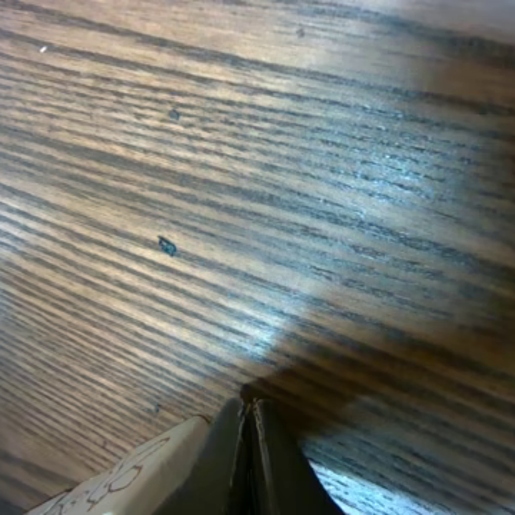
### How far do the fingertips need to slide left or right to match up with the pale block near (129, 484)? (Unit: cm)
2.3 cm left to line up with the pale block near (129, 484).

